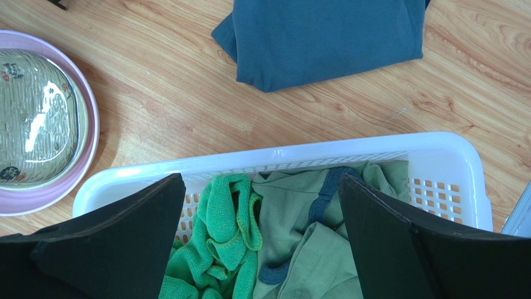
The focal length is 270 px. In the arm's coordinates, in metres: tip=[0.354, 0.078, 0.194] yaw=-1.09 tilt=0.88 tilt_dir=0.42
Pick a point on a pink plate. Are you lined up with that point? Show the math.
Pink plate: at (21, 202)
Going straight down, the gripper lands at: (255, 168)
Gap right in the picture ~ -0.262 m
Gap up in the picture ~ -0.043 m
Picture right, in the arm's axes = (cos(yaw), sin(yaw)) = (cos(-1.09), sin(-1.09)) = (0.462, -0.887)
Picture up, in the arm's axes = (-sin(yaw), cos(yaw)) = (0.887, 0.462)
Move = gap right * picture right + gap up * picture up = -0.262 * (0.462, -0.887) + (-0.043) * (0.887, 0.462) = (-0.159, 0.213) m
New position = tip + move = (0.354, 0.078) + (-0.159, 0.213) = (0.195, 0.291) m
Distance to move = sqrt((-0.159)**2 + 0.213**2) = 0.266 m
Lined up (within 0.02 m)? 0.266 >= 0.02, so no
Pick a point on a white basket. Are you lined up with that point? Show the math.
White basket: at (446, 182)
Going straight down, the gripper lands at: (255, 168)
Gap right in the picture ~ 0.180 m
Gap up in the picture ~ -0.016 m
Picture right, in the arm's axes = (cos(yaw), sin(yaw)) = (cos(-1.09), sin(-1.09)) = (0.462, -0.887)
Picture up, in the arm's axes = (-sin(yaw), cos(yaw)) = (0.887, 0.462)
Move = gap right * picture right + gap up * picture up = 0.180 * (0.462, -0.887) + (-0.016) * (0.887, 0.462) = (0.069, -0.167) m
New position = tip + move = (0.354, 0.078) + (0.069, -0.167) = (0.423, -0.089) m
Distance to move = sqrt(0.069**2 + (-0.167)**2) = 0.181 m
Lined up (within 0.02 m)? 0.181 >= 0.02, so no
